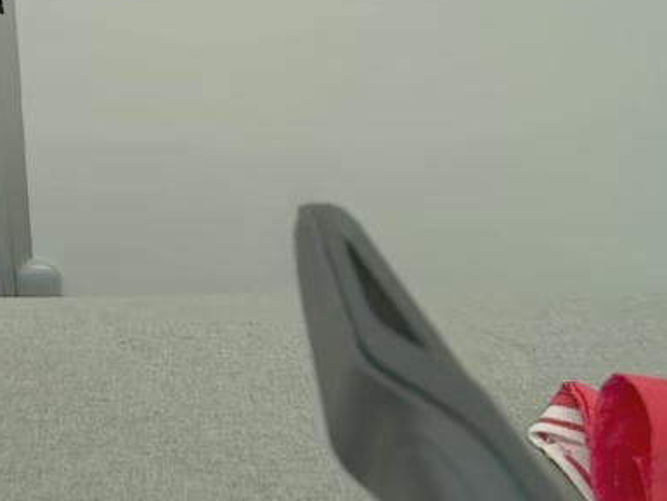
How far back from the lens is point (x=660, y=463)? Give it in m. 0.314 meters
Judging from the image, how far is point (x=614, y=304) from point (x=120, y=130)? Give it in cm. 39.0 centimeters
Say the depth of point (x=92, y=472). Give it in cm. 32.7 centimeters
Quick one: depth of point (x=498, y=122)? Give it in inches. 30.0 inches
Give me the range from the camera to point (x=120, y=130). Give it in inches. 27.7 inches
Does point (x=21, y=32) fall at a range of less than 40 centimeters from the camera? No
